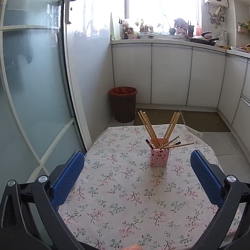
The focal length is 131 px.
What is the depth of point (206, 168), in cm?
8.2
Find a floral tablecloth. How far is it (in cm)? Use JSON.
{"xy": [134, 193], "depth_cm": 40.7}
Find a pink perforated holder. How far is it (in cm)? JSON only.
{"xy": [159, 157], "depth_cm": 48.9}
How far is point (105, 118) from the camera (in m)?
1.190
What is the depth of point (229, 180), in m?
0.061
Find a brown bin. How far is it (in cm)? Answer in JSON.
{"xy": [123, 104], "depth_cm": 117.9}
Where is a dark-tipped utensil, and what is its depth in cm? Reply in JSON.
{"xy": [149, 143], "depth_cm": 49.9}
